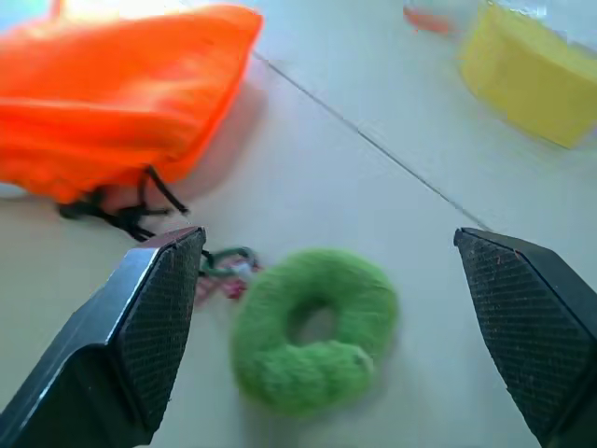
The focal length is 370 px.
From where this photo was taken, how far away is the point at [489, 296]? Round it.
About 3 inches.
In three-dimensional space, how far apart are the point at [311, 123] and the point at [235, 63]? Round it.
2 inches
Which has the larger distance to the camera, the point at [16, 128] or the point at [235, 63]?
The point at [235, 63] sits farther back.
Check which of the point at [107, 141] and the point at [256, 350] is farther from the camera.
the point at [107, 141]
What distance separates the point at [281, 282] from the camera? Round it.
The camera is 5 inches from the point at [281, 282].
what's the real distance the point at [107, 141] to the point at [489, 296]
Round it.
About 6 inches, straight-line.
